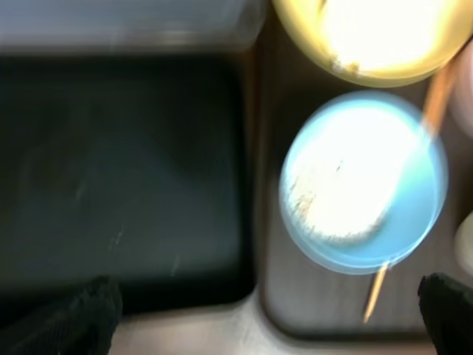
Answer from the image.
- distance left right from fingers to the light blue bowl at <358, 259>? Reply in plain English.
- To line the gripper up with the light blue bowl at <358, 259>, it needs to move 7.1 centimeters to the right.
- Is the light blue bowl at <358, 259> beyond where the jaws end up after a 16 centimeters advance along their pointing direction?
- nope
